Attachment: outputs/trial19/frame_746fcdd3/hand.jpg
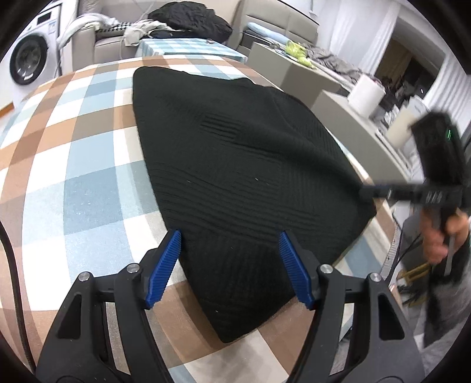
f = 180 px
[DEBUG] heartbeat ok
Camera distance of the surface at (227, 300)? 0.110 meters
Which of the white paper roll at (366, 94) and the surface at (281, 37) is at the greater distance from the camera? The surface at (281, 37)
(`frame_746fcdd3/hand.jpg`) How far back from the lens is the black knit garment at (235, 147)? 0.201 meters
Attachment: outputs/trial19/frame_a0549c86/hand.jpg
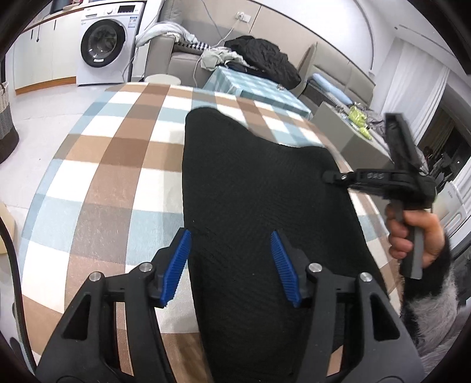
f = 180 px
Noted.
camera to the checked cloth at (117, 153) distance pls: 0.238 meters
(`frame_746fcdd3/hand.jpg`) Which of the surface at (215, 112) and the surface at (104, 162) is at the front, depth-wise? The surface at (104, 162)
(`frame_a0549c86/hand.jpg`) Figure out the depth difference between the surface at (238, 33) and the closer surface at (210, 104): 1.228 meters
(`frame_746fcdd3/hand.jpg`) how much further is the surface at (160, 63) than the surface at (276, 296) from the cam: 0.288 meters
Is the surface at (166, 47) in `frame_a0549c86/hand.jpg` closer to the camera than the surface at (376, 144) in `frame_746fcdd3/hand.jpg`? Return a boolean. False
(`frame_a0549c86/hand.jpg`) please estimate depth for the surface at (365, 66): 2.235 meters
